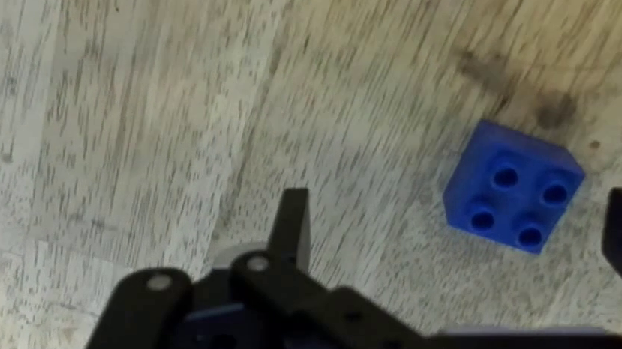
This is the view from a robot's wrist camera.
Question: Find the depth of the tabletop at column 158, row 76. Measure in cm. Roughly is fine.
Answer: 18cm

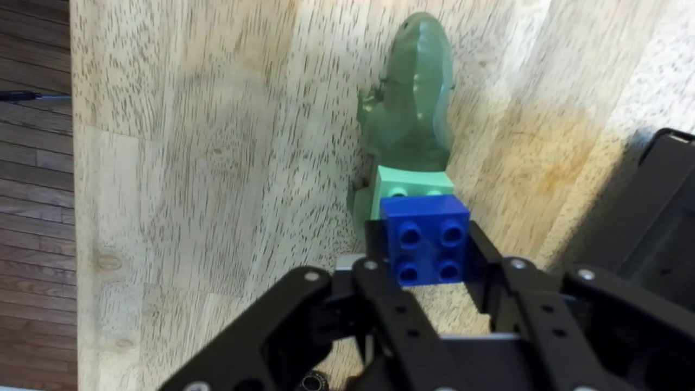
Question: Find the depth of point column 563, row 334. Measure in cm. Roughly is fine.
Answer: 9cm

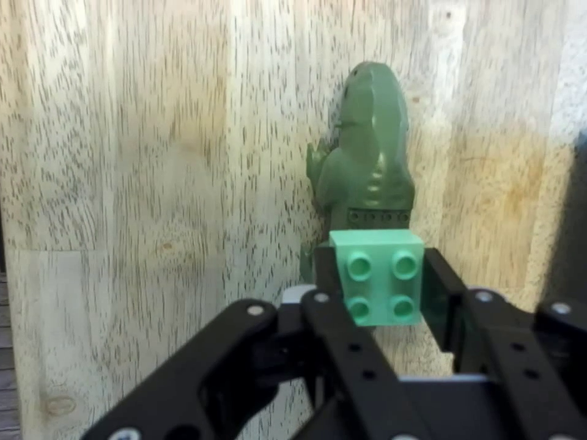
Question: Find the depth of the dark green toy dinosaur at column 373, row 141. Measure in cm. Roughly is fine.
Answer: 19cm

